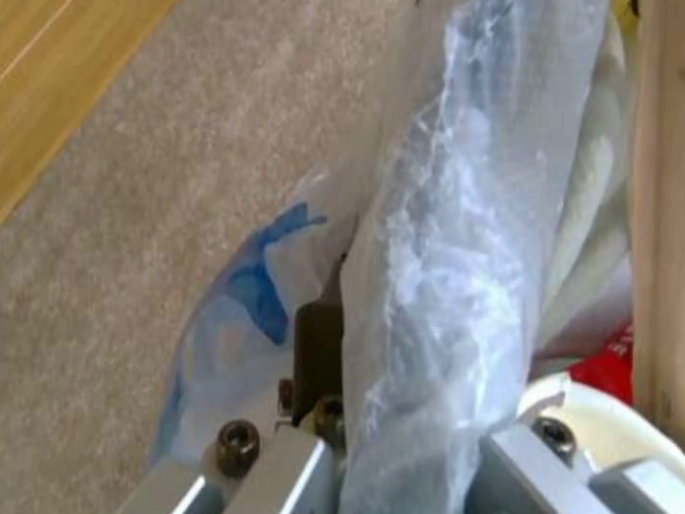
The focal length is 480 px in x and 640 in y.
[request] Of the spot at x=363, y=379 and the spot at x=263, y=106, which one is farther from the camera?
[reply] The spot at x=263, y=106.
[request] nearer the camera? the spot at x=83, y=89 or the spot at x=467, y=231
[reply] The spot at x=467, y=231.
[request] Find the depth of the spot at x=161, y=271.
[reply] Approximately 15.7 inches.
[request] please estimate depth for the spot at x=400, y=258
[reply] Approximately 3.5 inches.
[request] Distance of the spot at x=401, y=428 from camera < 5 inches? Reply YES or NO.
[reply] YES.
